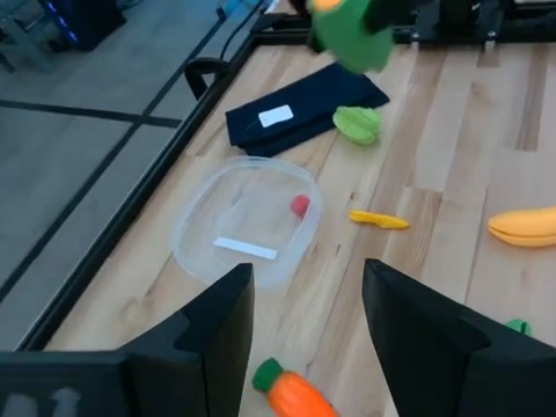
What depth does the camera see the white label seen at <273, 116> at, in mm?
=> 597
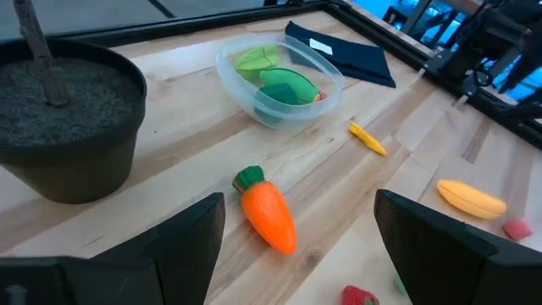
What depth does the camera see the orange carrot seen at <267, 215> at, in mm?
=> 253
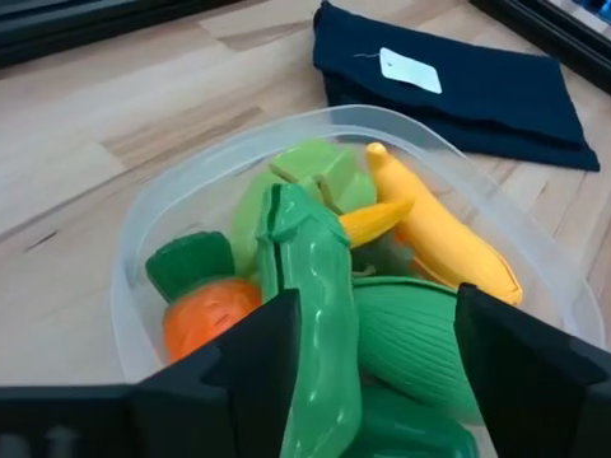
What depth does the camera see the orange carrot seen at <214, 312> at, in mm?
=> 138
